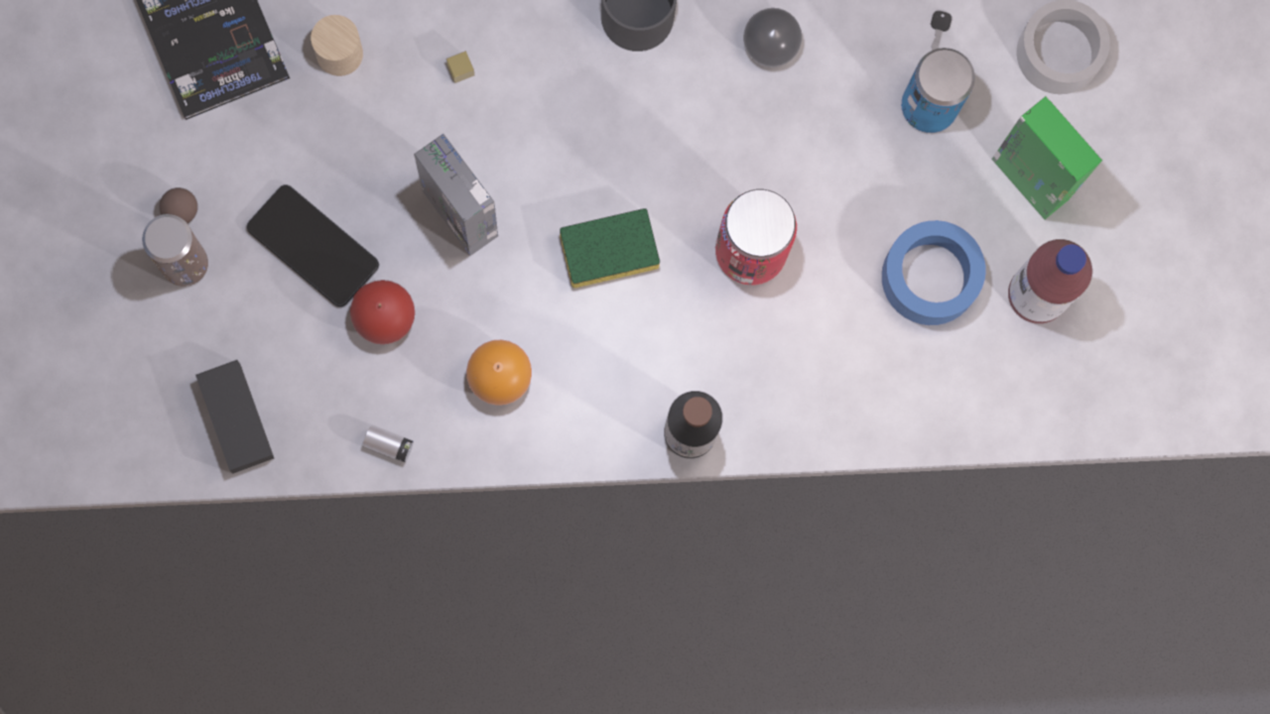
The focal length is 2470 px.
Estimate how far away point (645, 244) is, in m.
2.750
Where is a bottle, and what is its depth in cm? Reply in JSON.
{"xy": [693, 424], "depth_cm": 259.4}
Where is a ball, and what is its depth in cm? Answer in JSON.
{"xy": [772, 37], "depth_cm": 276.0}
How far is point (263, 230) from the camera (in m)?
2.763
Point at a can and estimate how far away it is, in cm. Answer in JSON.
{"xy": [175, 250], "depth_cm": 262.8}
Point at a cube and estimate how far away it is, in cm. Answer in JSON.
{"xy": [460, 66], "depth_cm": 278.6}
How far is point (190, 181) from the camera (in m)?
2.779
